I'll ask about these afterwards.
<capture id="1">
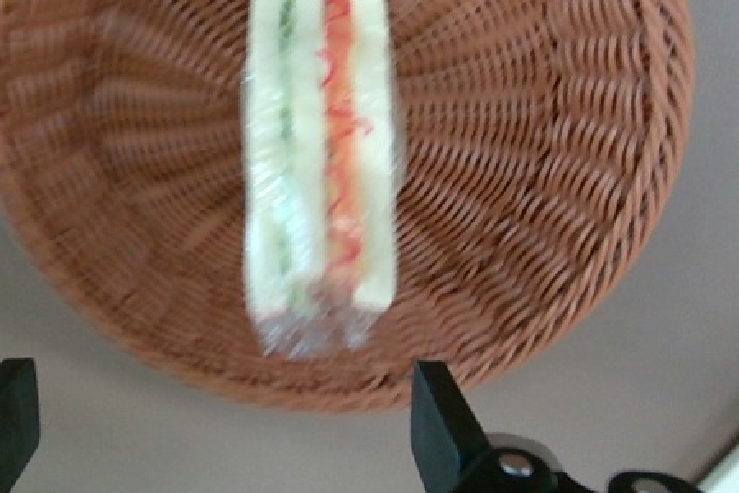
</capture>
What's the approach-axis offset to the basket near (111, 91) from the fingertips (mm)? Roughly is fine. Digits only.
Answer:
159
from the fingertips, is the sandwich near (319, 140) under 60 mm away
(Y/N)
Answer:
N
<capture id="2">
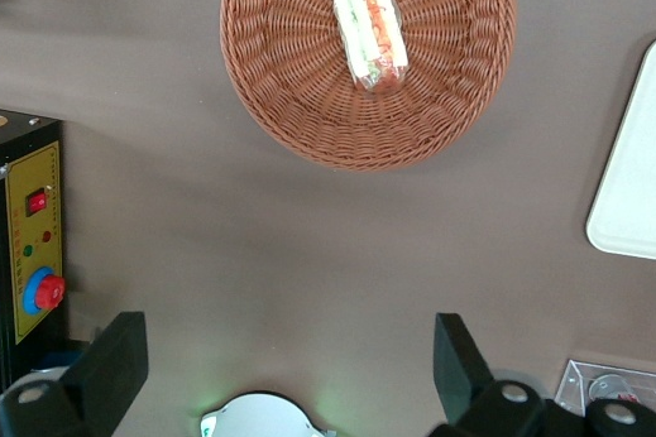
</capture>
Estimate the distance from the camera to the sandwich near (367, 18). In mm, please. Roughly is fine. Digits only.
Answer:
441
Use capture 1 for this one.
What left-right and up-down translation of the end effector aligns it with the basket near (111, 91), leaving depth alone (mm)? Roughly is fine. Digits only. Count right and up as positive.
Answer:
[-68, 63]
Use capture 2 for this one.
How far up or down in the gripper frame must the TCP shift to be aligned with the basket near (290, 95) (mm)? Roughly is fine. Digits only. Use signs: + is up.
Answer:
63
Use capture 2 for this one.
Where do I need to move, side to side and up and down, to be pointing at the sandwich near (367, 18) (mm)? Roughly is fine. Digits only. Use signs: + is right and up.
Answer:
[47, 135]
